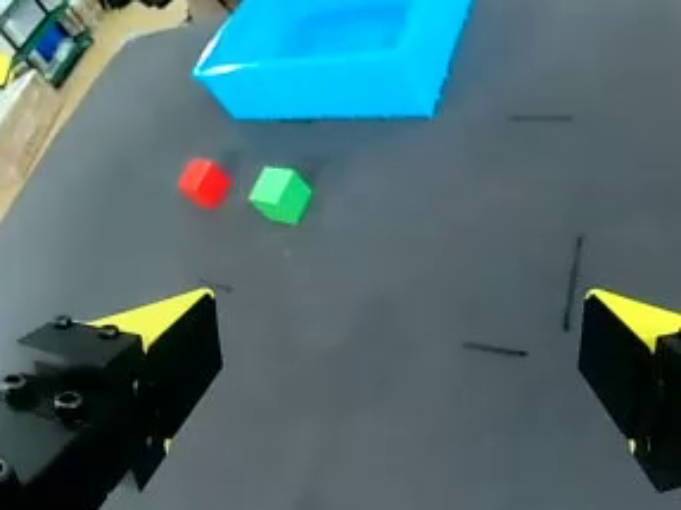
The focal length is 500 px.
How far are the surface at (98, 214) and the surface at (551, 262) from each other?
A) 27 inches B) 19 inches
B) 19 inches
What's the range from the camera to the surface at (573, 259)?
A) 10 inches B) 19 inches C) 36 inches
A) 10 inches
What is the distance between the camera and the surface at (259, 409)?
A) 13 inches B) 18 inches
A) 13 inches
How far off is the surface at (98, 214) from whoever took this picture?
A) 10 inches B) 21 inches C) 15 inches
B) 21 inches
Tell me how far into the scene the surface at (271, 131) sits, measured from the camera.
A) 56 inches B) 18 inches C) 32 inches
B) 18 inches
